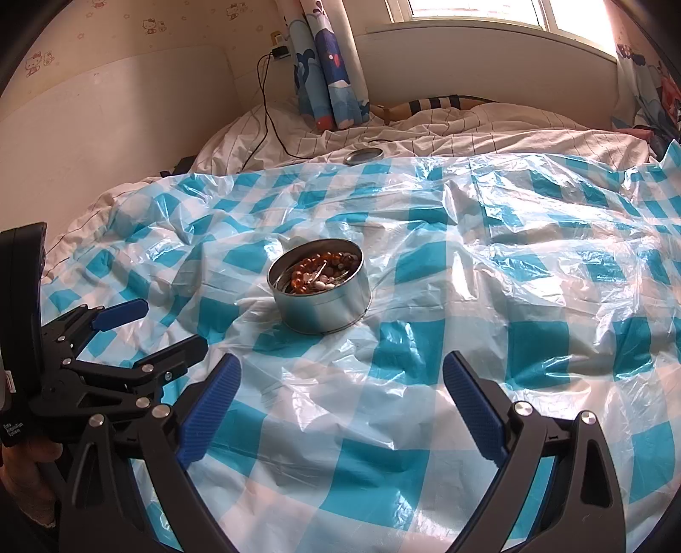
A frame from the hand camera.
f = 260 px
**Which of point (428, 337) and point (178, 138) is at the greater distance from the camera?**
point (178, 138)

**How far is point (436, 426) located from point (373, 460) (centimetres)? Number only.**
4.5

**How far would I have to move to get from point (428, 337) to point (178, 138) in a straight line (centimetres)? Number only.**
105.0

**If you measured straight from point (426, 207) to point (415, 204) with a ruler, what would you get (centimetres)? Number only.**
2.1

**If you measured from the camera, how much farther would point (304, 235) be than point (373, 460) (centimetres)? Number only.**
20.3

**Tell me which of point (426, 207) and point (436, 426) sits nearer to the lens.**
point (436, 426)

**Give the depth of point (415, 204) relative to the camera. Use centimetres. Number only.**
36.5

